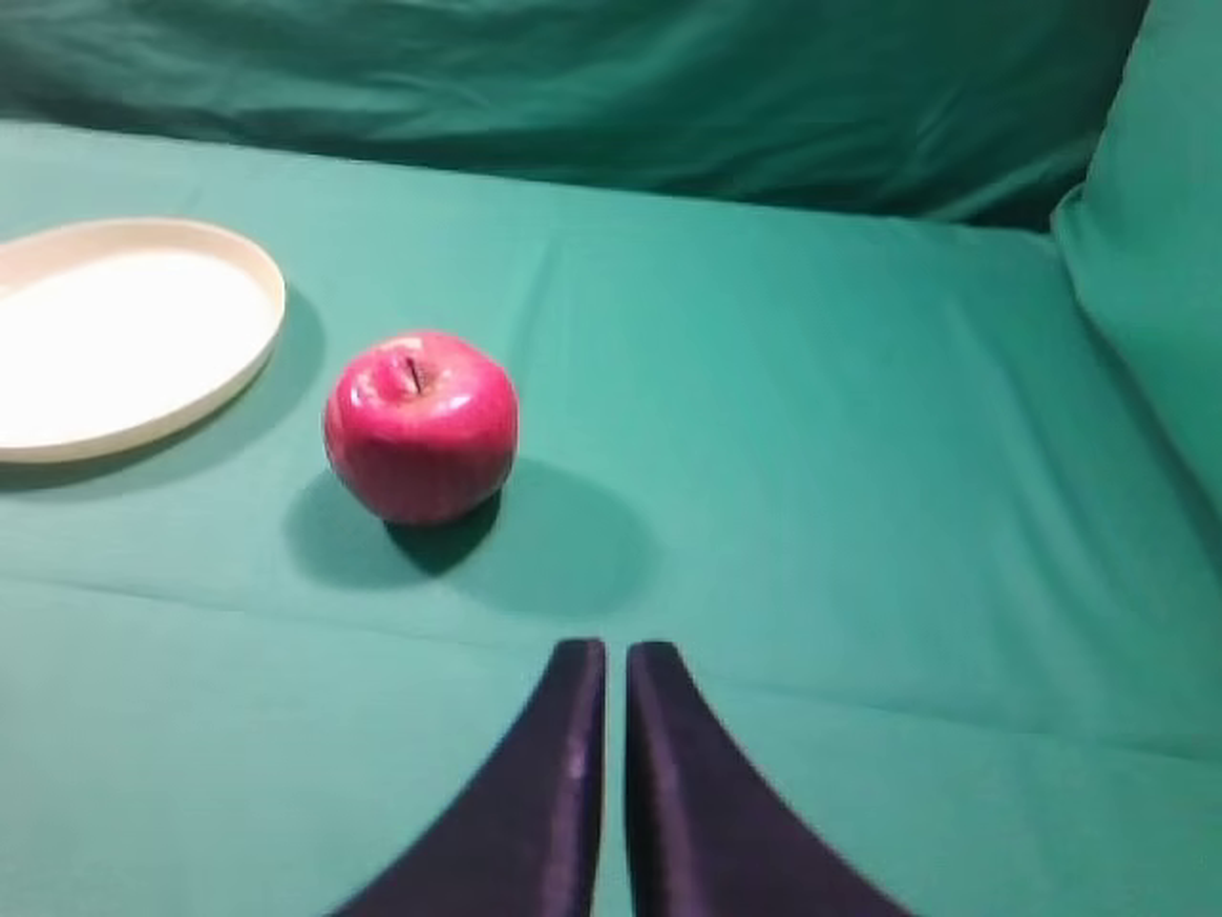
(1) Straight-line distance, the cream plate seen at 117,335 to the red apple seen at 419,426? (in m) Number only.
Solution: 0.230
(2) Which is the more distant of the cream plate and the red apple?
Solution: cream plate
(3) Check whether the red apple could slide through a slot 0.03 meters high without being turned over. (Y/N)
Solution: N
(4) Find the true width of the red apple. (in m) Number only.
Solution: 0.077
